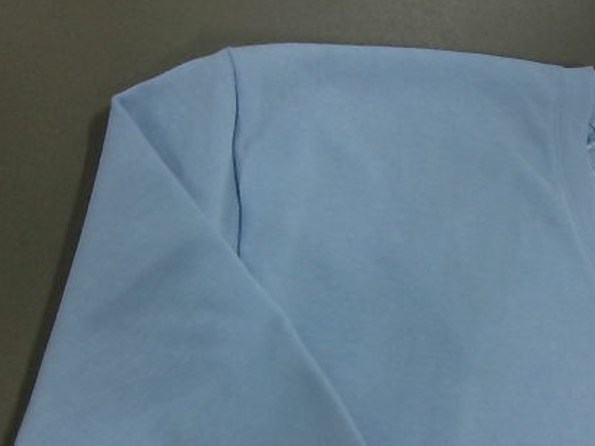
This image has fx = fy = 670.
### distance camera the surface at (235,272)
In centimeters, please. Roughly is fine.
23 centimeters.

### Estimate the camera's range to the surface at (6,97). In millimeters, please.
217 millimeters.

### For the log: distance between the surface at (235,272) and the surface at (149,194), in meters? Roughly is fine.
0.04 meters.

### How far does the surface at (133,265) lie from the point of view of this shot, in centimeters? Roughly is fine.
22 centimeters.

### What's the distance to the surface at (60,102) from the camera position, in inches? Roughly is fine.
9 inches.

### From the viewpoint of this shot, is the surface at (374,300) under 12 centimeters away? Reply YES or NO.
NO.

